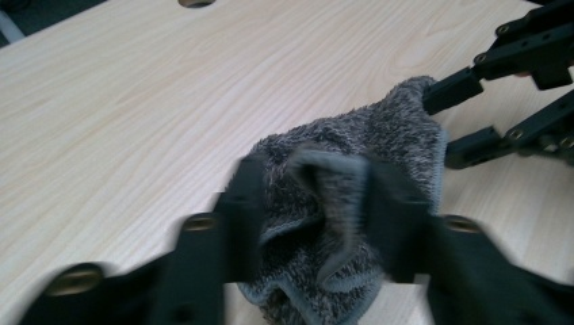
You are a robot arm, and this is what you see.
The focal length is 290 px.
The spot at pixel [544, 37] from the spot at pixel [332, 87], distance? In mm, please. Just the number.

151

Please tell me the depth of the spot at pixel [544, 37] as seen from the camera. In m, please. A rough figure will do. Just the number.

0.17

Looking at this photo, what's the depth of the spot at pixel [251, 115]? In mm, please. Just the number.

257

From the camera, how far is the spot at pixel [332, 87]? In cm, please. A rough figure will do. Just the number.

28

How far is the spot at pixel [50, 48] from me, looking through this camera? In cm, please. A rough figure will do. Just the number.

31

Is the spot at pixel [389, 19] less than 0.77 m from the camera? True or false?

True.

